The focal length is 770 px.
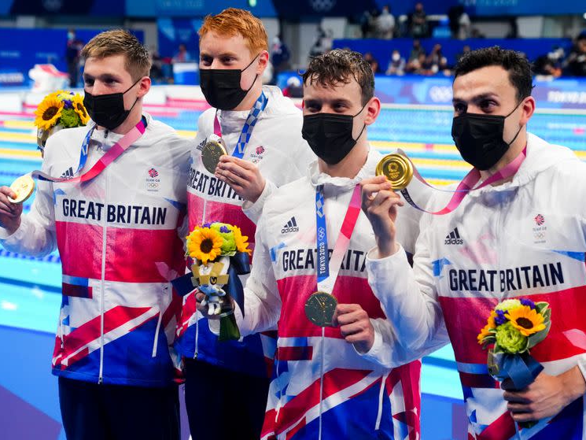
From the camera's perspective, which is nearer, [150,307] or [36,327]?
[150,307]

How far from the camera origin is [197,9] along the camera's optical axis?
27.9m

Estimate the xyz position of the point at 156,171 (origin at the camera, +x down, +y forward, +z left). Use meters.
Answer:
(-0.18, 2.87, 0.51)

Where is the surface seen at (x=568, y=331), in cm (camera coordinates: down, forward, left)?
(28, 198, -70)

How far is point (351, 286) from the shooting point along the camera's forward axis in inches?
87.7

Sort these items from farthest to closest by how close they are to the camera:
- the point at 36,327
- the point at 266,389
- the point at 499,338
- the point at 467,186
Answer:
the point at 36,327, the point at 266,389, the point at 467,186, the point at 499,338

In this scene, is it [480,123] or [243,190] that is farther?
[243,190]

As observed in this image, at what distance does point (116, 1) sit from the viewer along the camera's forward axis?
96.6 feet

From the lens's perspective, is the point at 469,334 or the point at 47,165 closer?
the point at 469,334

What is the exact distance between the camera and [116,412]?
2.78m

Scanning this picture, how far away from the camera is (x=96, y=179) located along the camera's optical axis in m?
2.83

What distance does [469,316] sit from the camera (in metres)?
2.08

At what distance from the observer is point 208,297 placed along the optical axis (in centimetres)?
219

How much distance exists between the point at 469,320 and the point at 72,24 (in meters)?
30.8

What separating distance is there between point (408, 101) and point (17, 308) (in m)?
12.3

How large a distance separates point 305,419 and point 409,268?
0.57 meters

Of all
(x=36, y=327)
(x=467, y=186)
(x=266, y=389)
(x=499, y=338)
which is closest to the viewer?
(x=499, y=338)

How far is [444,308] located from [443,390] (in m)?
2.41

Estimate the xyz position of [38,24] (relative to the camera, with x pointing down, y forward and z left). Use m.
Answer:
(-7.63, 30.21, 9.97)

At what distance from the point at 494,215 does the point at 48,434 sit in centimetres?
260

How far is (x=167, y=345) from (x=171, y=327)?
0.24ft

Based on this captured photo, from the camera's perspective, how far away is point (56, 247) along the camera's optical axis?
10.4ft

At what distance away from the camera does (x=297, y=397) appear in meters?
2.26
